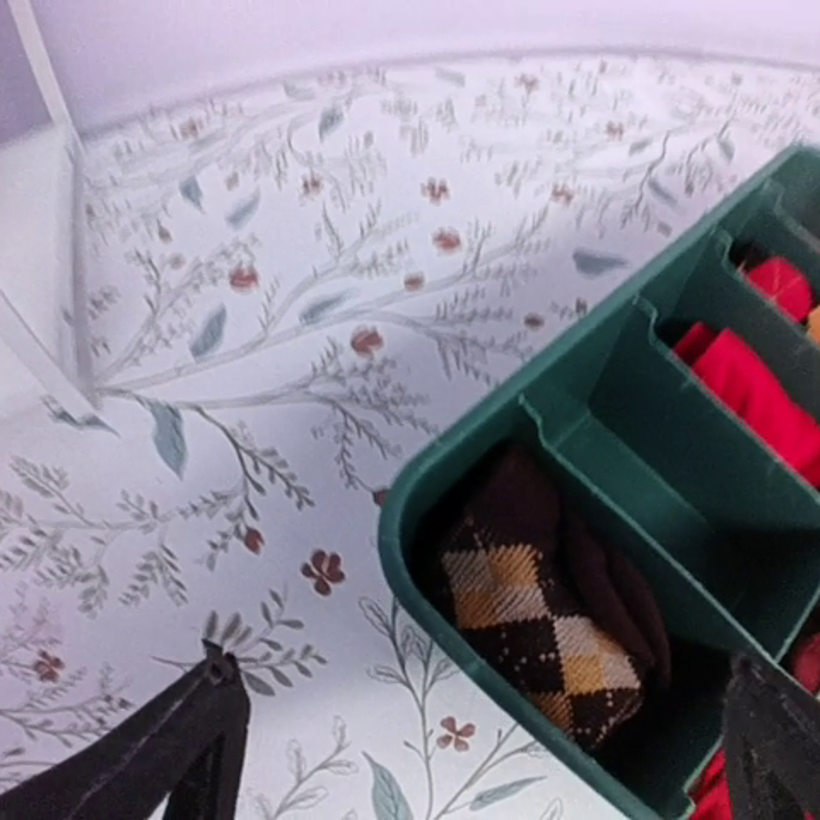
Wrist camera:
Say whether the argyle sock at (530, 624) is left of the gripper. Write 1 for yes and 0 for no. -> 0
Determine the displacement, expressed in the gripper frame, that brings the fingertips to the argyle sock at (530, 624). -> right by 0.014 m; down by 0.041 m; forward by 0.056 m
